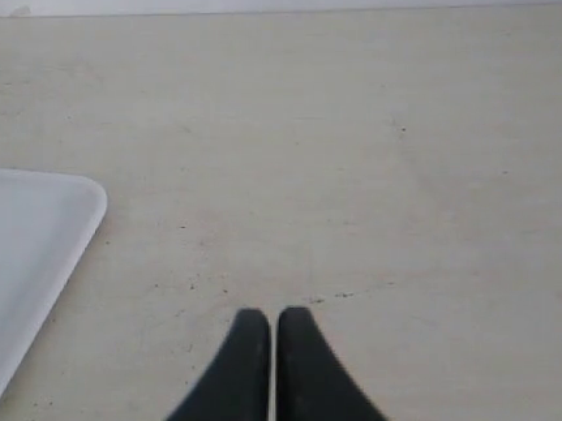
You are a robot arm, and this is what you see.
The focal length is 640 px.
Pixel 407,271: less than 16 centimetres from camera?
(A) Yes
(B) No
B

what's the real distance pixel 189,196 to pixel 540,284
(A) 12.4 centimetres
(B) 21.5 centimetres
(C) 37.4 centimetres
B

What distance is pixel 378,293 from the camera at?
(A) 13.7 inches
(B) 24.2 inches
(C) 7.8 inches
A

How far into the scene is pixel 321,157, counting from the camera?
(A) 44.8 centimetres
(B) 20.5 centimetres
A

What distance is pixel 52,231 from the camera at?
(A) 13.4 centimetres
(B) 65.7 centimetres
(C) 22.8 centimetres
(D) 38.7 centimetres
D

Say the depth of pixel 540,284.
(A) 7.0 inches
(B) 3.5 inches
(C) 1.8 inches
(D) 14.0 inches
D

